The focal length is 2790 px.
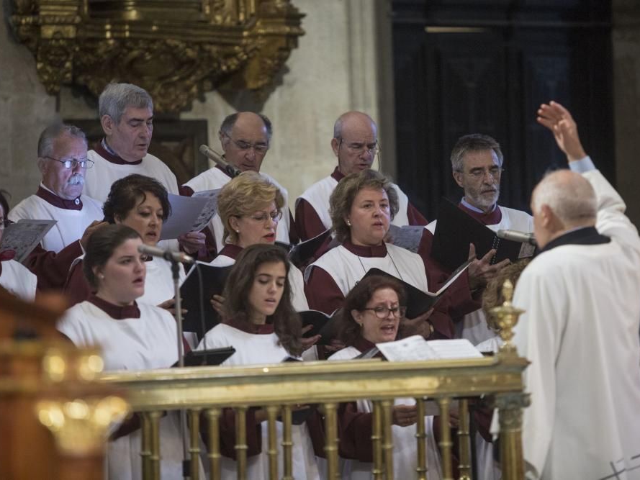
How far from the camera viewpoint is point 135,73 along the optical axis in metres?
18.8

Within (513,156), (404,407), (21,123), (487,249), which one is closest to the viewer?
(404,407)

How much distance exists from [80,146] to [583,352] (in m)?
5.59

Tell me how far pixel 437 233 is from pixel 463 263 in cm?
33

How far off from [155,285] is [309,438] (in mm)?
1502

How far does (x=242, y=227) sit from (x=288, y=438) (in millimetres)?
3980

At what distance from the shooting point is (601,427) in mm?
10209

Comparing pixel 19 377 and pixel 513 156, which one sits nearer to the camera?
pixel 19 377

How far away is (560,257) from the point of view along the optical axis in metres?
10.2

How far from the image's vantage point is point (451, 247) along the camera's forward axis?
48.0 feet

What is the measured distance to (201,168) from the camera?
19.5 metres

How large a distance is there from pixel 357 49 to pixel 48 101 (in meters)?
2.86

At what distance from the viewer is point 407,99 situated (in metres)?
22.1

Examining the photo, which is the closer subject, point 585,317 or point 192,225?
point 585,317

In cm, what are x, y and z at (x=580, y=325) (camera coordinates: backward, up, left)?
(-1022, -31, -95)

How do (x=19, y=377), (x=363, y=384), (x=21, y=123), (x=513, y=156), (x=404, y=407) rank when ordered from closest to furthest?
(x=19, y=377), (x=363, y=384), (x=404, y=407), (x=21, y=123), (x=513, y=156)

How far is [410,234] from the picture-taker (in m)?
15.2

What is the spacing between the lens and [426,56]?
73.1ft

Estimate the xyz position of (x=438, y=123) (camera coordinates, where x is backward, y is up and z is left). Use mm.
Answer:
(-22162, 927, -944)

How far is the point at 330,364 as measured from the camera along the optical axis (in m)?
9.87

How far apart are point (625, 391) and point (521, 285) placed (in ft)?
1.87

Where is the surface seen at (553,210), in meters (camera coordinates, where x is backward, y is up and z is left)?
(-10.36, 0.11, -0.87)

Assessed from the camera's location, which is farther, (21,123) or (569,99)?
(569,99)
